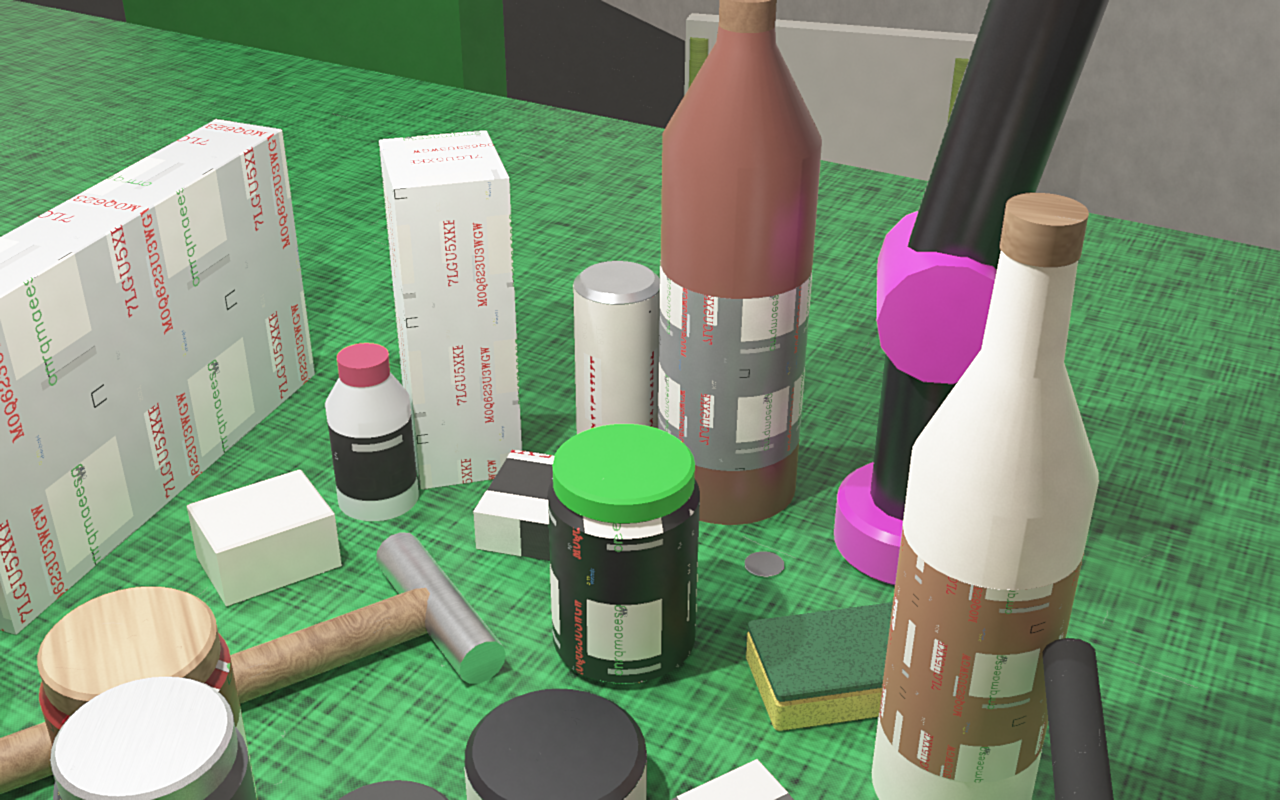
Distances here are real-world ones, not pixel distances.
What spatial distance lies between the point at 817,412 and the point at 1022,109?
1.114ft

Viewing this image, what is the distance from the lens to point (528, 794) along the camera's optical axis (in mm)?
629

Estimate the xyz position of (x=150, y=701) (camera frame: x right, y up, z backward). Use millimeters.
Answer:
(-183, -113, -526)

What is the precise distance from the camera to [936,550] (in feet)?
1.90

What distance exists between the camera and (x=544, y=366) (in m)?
1.02

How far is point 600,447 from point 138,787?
0.969 ft

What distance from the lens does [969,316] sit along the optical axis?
2.363 ft

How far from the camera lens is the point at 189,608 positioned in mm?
598

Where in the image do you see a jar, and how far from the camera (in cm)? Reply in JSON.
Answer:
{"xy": [623, 552], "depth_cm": 68.8}

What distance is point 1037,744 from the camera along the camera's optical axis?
2.084ft

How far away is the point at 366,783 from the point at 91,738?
0.19 meters

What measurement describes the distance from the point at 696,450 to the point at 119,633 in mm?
363

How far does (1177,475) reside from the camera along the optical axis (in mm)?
909

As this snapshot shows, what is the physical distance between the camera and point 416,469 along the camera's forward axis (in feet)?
2.99

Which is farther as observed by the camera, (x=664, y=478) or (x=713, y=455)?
(x=713, y=455)

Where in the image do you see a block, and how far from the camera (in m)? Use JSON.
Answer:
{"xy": [264, 536], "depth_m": 0.784}

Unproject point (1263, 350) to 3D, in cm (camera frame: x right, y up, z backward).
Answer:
(46.5, 3.7, -105.1)

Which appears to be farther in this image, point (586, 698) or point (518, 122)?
point (518, 122)

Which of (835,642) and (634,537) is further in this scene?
(835,642)
